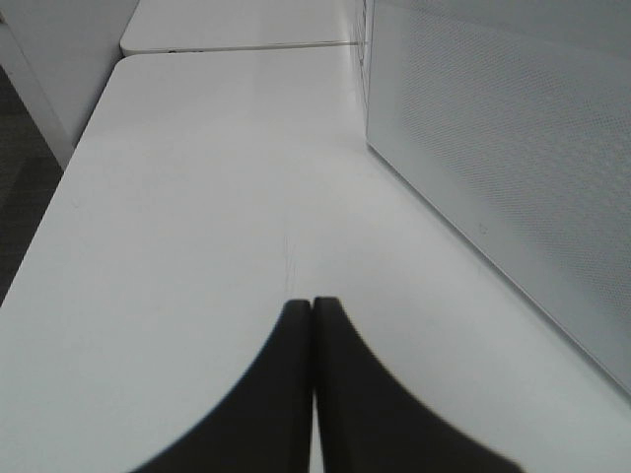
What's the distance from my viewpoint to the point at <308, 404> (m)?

0.093 meters

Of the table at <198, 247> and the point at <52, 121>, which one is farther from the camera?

the point at <52, 121>

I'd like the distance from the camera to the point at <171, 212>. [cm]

48.9 centimeters

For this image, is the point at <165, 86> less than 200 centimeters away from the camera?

yes

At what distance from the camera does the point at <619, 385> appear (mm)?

350 millimeters

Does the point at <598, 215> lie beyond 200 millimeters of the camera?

yes

